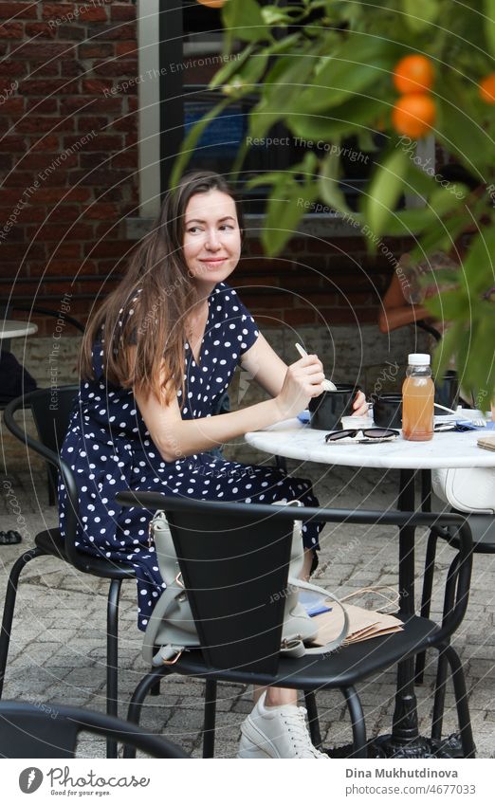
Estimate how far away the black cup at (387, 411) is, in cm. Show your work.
Edge pixels: (387, 393), (387, 428)
Real size ~ 8.5 cm
Apparent size = 428 - 393 = 35 px
Focal length ~ 1180 px
Depth = focal length * real size / apparent size = 1180 * 8.5 / 35 = 286.6 cm
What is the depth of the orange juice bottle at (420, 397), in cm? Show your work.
Edge pixels: (418, 353), (417, 441)
Real size ~ 20.6 cm
Apparent size = sqrt((418 - 417)**2 + (441 - 353)**2) = 88 px
Depth = focal length * real size / apparent size = 1180 * 20.6 / 88 = 276.2 cm
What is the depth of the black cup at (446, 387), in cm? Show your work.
Edge pixels: (448, 370), (447, 409)
Real size ~ 10.3 cm
Apparent size = sqrt((448 - 447)**2 + (409 - 370)**2) = 39 px
Depth = focal length * real size / apparent size = 1180 * 10.3 / 39 = 311.6 cm
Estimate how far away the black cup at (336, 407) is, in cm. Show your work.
Edge pixels: (308, 407), (353, 407)
Real size ~ 10.8 cm
Apparent size = 353 - 308 = 45 px
Depth = focal length * real size / apparent size = 1180 * 10.8 / 45 = 283.2 cm
